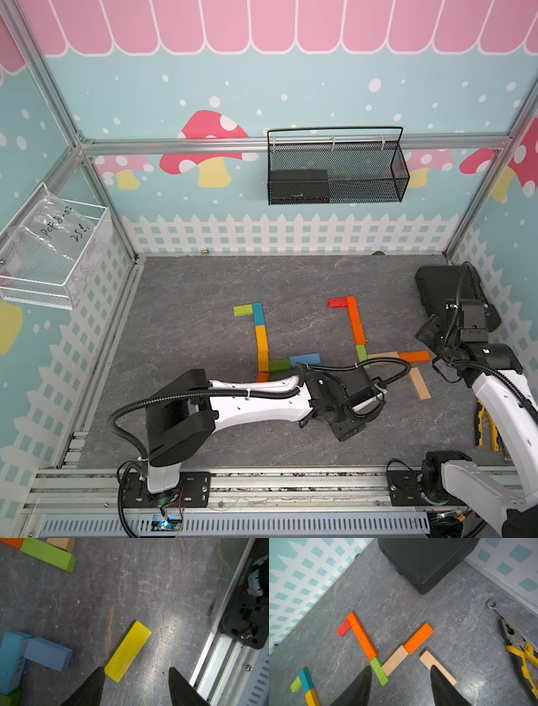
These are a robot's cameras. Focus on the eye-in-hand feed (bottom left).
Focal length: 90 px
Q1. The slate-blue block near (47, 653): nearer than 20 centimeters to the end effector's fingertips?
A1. Yep

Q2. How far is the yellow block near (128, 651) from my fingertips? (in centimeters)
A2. I'd put it at 4.6 centimeters.

